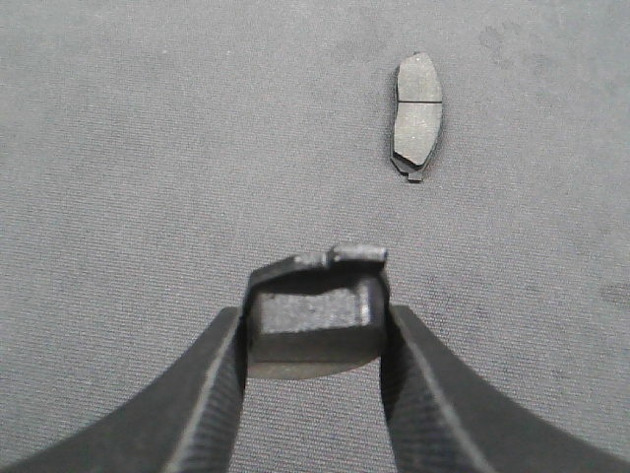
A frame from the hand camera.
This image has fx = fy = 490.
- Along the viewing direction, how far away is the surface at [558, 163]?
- about 35.4 centimetres
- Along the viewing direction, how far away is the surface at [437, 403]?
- about 7.7 centimetres
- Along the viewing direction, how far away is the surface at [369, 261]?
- about 10.9 centimetres
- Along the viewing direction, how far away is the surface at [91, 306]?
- about 32.7 centimetres
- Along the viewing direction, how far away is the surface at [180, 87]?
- about 39.6 centimetres
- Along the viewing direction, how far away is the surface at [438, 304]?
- about 31.8 centimetres
